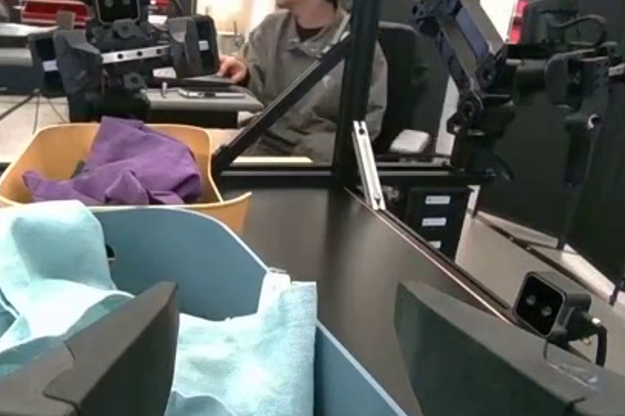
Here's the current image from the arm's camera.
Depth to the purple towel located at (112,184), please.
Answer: Roughly 411 millimeters
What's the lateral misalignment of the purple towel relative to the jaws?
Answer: Left by 121 millimeters
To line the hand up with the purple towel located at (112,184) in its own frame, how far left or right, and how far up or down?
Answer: Left by 121 millimeters, then down by 61 millimeters
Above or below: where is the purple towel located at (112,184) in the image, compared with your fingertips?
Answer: Above
